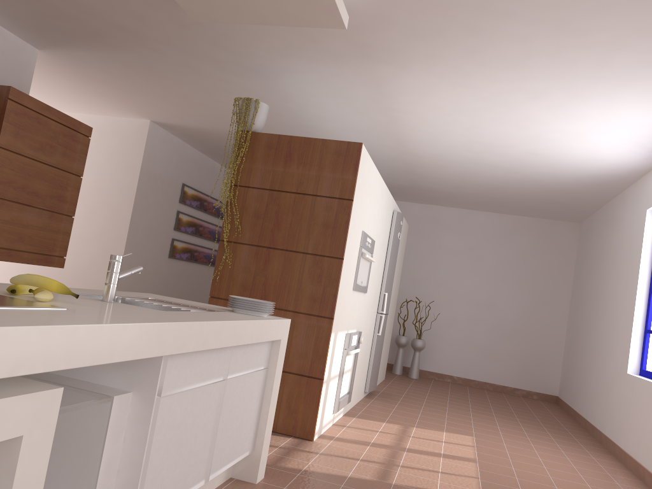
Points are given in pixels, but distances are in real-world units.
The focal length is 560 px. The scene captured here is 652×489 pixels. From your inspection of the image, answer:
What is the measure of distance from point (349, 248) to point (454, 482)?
1607 millimetres

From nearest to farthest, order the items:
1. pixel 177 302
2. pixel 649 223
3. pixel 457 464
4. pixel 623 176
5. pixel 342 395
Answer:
pixel 177 302 < pixel 457 464 < pixel 342 395 < pixel 649 223 < pixel 623 176

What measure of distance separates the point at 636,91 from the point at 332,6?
202 centimetres

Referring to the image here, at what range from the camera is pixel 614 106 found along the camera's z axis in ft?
12.3

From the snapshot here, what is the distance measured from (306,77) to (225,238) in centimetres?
133

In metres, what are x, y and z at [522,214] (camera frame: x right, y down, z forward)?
(2.76, -0.42, 7.92)

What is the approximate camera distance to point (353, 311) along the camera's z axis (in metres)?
4.40

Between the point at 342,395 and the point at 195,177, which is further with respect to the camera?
the point at 195,177

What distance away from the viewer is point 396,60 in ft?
11.8

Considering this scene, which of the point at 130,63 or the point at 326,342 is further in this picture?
the point at 130,63

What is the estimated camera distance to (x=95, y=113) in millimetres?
6271

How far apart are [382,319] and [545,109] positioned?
256 centimetres

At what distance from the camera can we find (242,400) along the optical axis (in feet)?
8.15

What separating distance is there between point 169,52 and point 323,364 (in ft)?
8.21

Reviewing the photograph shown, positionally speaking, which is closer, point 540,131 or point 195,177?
point 540,131

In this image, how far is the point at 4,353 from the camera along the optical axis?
3.52ft

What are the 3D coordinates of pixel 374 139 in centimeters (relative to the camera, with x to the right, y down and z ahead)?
(47, -102, 546)

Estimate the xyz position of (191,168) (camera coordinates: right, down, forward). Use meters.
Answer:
(-1.72, -0.98, 7.24)

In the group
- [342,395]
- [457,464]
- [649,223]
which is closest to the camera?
[457,464]

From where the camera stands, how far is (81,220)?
245 inches

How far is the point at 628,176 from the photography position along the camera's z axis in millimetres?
5271

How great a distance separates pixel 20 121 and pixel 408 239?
5607 mm

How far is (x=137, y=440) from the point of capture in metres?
1.76
